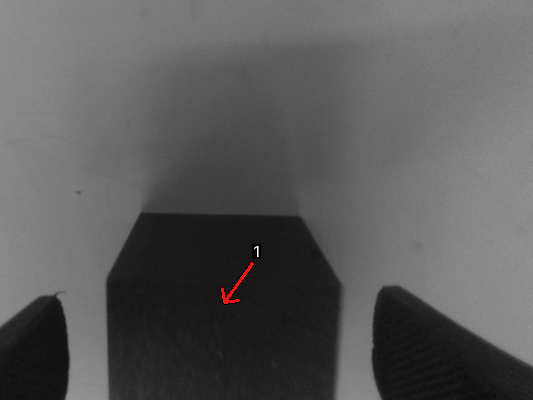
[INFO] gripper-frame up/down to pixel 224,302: 1.2 centimetres up
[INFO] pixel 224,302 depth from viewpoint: 10.8 centimetres
